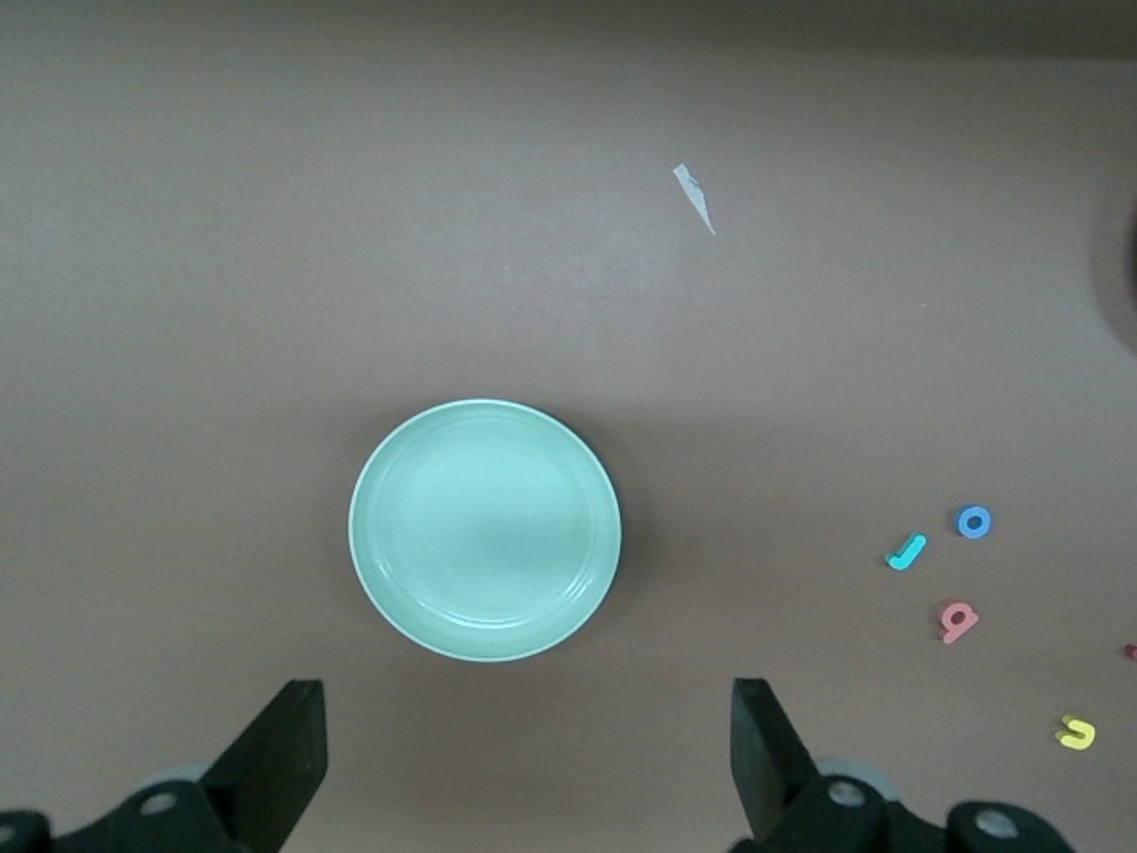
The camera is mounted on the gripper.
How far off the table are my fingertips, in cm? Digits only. 35.5
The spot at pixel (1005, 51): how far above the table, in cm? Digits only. 0.0
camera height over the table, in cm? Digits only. 50.7
